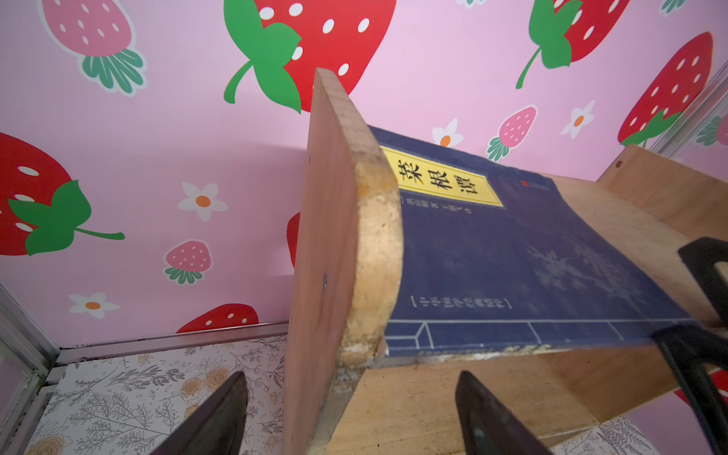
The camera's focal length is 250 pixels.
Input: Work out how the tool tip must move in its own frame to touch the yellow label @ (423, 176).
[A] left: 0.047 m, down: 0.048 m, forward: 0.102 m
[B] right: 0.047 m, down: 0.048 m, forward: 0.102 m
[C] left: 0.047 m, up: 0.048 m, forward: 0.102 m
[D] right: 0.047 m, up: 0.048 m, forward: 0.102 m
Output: D
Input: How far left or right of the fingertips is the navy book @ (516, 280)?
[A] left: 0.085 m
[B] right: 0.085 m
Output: B
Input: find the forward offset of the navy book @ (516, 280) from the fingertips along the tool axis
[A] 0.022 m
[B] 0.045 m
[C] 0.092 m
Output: B
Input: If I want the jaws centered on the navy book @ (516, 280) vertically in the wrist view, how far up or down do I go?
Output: Up: 0.012 m
